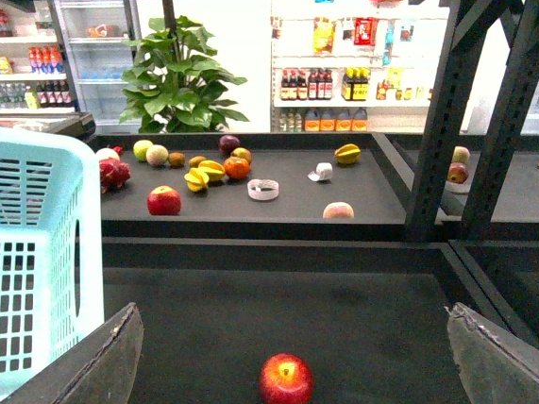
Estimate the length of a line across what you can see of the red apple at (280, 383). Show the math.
Physical size ~ 7.6 cm
Opposite edges: (260, 383), (312, 383)
Size in the image = 312 - 260 = 52 px
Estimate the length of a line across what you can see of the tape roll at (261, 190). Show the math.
Physical size ~ 9.1 cm
Opposite edges: (248, 190), (278, 190)
Size in the image = 278 - 248 = 30 px
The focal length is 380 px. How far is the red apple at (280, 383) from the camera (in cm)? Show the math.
Depth = focal length * physical size / size in the image = 380 * 7.6 / 52 = 55.5 cm
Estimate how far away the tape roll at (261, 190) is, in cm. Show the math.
Depth = focal length * physical size / size in the image = 380 * 9.1 / 30 = 115.3 cm
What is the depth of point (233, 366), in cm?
61.9
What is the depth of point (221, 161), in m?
1.378
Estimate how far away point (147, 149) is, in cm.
136.2
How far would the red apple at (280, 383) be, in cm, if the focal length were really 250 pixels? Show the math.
Depth = focal length * physical size / size in the image = 250 * 7.6 / 52 = 36.5 cm
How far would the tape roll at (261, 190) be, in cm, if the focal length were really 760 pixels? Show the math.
Depth = focal length * physical size / size in the image = 760 * 9.1 / 30 = 230.5 cm
